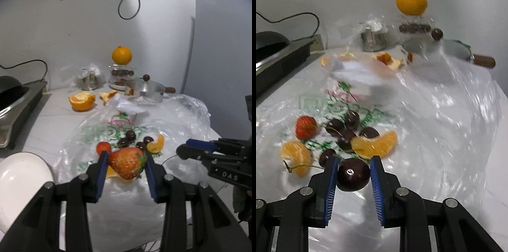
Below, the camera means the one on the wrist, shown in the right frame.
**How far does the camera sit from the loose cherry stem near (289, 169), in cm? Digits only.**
19.4

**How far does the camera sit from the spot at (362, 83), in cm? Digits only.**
23.0

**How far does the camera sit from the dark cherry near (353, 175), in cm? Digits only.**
11.2

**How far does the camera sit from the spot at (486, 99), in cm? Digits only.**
11.6

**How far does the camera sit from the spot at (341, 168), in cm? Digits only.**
11.3

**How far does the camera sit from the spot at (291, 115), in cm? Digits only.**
25.8

